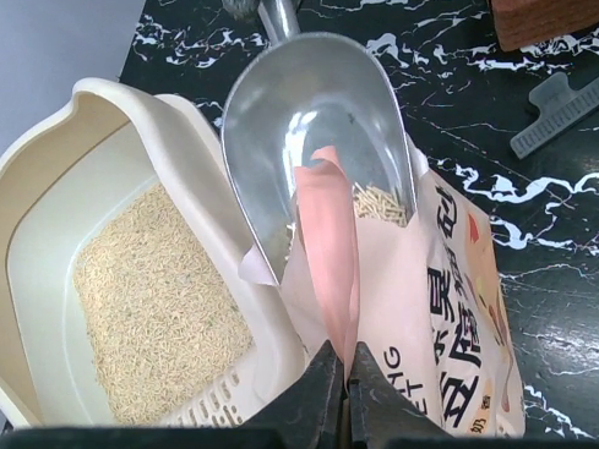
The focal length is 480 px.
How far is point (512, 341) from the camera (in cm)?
38.0
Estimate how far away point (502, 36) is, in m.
0.41
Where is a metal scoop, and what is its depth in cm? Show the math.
Pixel: (314, 92)
Edges: (225, 158), (389, 86)
Size in pixels = √((389 - 225)² + (158 - 86)²) = 179 px
Real size ≈ 7.9 cm
Depth = focal length × real size / size in pixels = 480 × 7.9 / 179 = 21.2 cm
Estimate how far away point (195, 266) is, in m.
0.49
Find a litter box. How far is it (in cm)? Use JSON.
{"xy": [71, 174], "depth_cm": 48.3}
